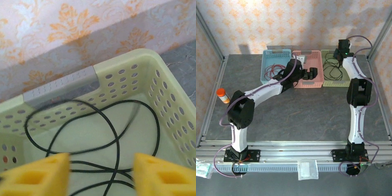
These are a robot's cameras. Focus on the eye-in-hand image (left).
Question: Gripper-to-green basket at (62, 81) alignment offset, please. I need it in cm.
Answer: Left by 4.0 cm, then up by 1.5 cm.

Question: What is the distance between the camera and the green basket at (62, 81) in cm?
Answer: Approximately 16.7 cm.

